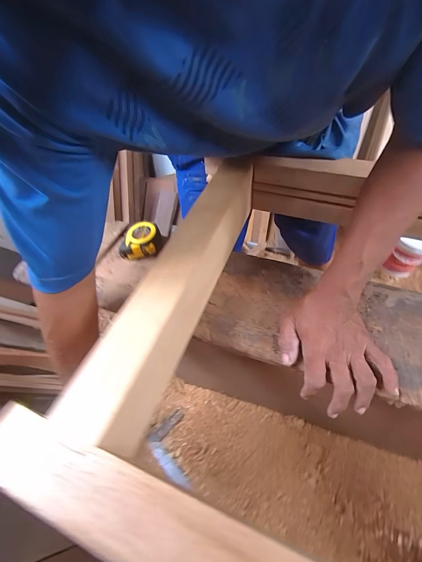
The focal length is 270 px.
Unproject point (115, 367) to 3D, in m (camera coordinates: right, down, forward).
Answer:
(-0.099, 0.090, 0.279)

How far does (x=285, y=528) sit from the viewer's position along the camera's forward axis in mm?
576

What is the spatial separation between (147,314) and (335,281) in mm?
260

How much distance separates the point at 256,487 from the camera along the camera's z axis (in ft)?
2.112

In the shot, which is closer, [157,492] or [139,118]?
[157,492]

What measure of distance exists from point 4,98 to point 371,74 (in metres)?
0.304

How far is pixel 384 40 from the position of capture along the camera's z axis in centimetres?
21.7

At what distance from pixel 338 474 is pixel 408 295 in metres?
0.464

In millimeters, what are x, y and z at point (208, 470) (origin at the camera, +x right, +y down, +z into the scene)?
(-5, 485, 690)

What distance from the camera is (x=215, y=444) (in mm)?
720

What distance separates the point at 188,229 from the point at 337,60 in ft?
0.776

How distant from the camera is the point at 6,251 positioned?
1.131 m

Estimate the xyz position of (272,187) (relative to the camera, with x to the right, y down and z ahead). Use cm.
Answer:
(11.8, -18.0, 51.6)

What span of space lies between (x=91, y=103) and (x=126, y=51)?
0.151 ft

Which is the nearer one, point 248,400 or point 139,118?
point 139,118

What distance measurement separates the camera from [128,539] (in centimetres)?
19.1

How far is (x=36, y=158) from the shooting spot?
225 mm

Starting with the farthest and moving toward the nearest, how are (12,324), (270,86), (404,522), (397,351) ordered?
1. (12,324)
2. (404,522)
3. (397,351)
4. (270,86)

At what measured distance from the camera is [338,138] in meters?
0.510

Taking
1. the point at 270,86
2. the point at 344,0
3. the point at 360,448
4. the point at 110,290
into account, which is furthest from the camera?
the point at 360,448

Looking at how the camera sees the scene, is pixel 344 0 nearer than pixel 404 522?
Yes

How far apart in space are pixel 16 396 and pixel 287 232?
798 mm

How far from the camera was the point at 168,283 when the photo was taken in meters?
0.330
